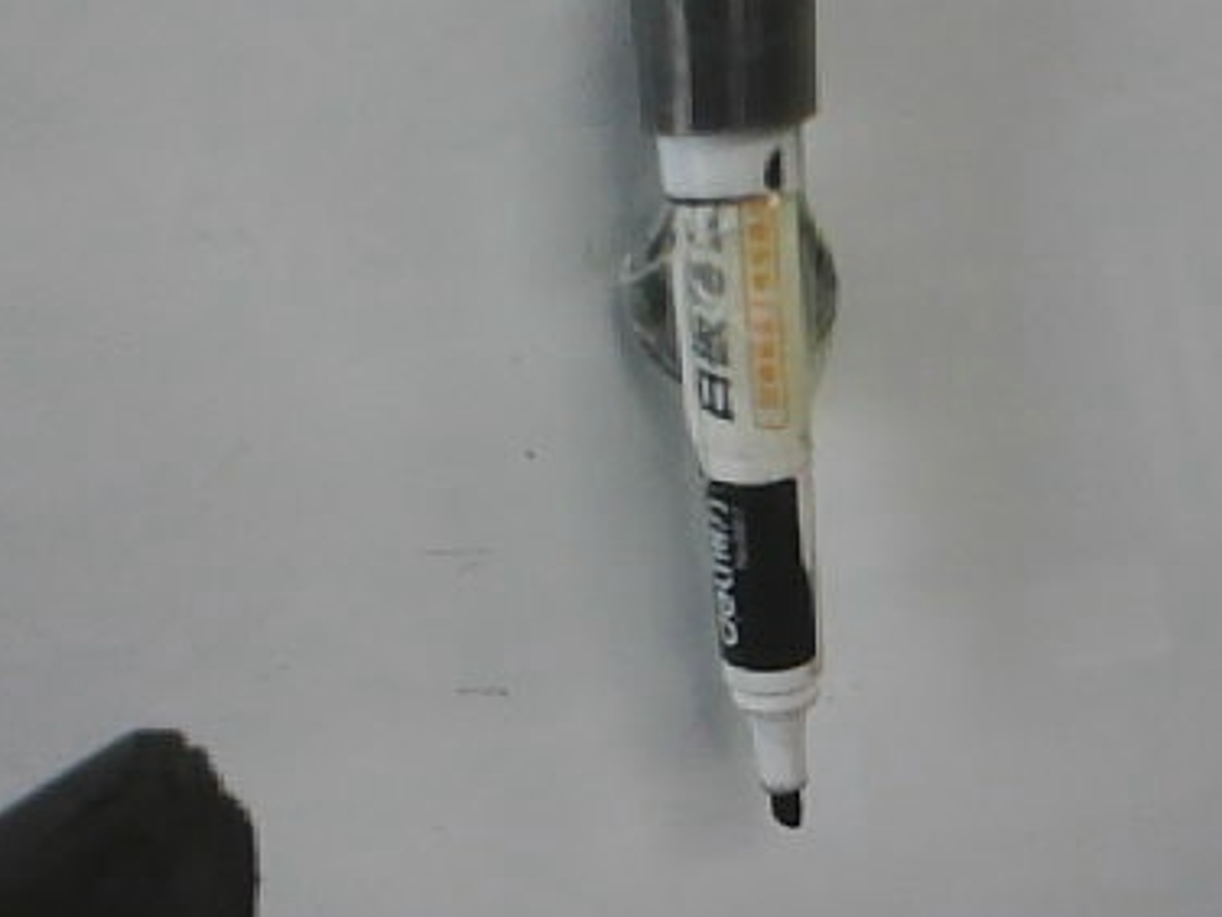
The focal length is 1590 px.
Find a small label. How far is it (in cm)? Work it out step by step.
Location: (752, 518)
Edge pixels: (712, 578), (806, 571)
Span in pixels = sqrt((806 - 712)**2 + (578 - 571)**2) = 94 px
Physical span ~ 1.3 cm
Distance = focal length * physical span / span in pixels = 1590 * 1.3 / 94 = 22.0 cm
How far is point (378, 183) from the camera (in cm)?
21.6
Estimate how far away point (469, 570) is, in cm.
23.9
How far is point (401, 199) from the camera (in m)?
0.217
